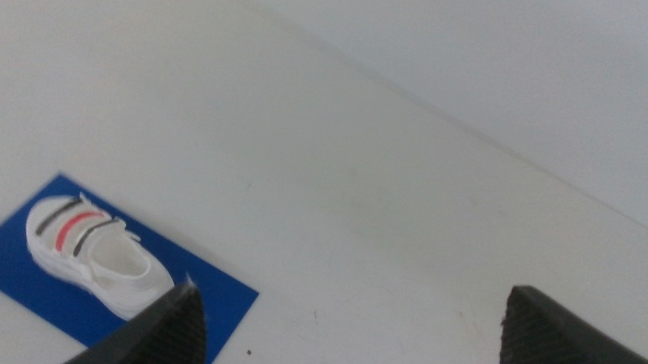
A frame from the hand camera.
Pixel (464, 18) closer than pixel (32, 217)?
nope

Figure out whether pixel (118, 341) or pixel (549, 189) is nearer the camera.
pixel (118, 341)

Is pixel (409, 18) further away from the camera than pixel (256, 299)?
yep

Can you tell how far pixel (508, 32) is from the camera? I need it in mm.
about 487mm

